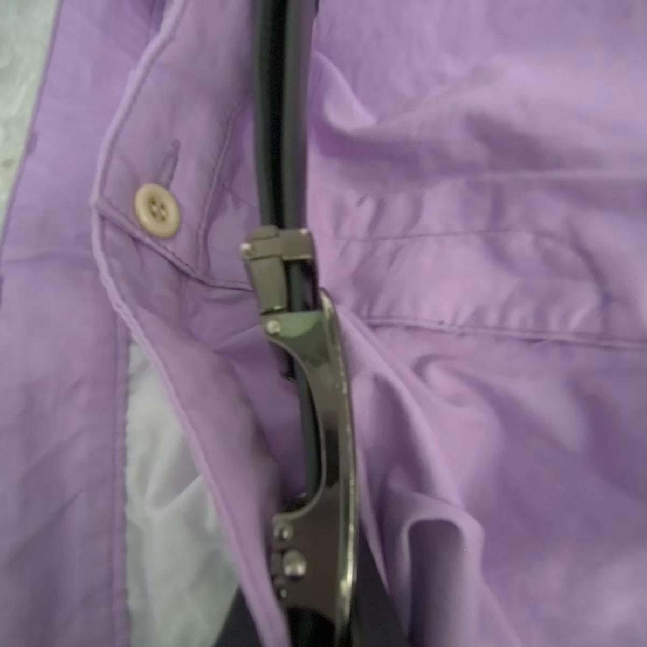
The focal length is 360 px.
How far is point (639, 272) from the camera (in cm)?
8.6
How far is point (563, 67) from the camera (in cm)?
10.1
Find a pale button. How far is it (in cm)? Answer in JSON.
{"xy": [157, 214], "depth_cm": 10.3}
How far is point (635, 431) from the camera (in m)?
0.08
